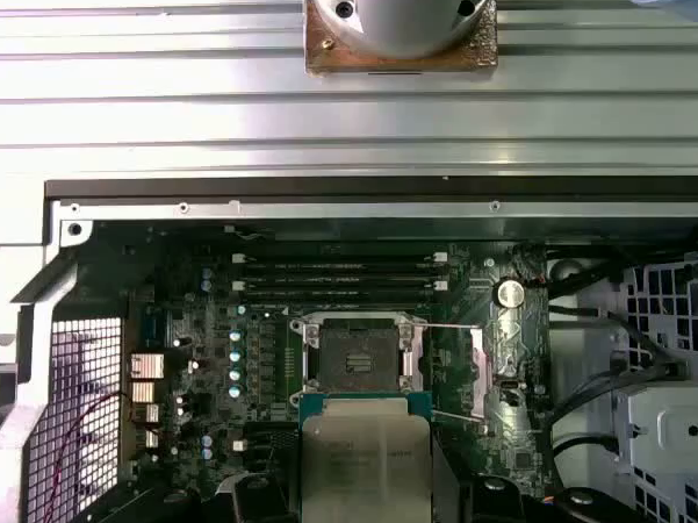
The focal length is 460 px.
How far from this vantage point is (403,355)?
33.8 centimetres

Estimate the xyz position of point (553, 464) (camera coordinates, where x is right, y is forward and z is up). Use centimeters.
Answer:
(14.8, 33.2, -14.7)

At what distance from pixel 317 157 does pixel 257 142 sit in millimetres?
51

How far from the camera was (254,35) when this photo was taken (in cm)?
38.6

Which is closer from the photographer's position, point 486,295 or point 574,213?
point 574,213

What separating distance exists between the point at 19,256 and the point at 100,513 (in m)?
0.173

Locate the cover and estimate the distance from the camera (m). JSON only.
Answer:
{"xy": [480, 374], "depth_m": 0.295}

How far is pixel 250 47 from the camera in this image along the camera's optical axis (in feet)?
1.263

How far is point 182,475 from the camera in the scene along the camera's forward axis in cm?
33.6

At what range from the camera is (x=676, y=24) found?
387 millimetres

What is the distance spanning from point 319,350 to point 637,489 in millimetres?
255

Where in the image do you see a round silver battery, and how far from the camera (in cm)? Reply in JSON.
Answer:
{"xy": [510, 291], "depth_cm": 34.5}

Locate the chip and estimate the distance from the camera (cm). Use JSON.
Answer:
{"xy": [364, 466], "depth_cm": 15.2}

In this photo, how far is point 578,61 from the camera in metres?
0.385

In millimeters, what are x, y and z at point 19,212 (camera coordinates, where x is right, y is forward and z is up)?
(-150, 204, 22)

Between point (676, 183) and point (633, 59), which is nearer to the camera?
point (676, 183)

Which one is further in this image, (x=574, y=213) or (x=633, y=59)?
(x=633, y=59)

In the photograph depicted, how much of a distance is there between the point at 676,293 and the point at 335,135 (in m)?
0.268

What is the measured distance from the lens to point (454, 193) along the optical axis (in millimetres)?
203

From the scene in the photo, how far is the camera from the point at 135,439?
1.049ft
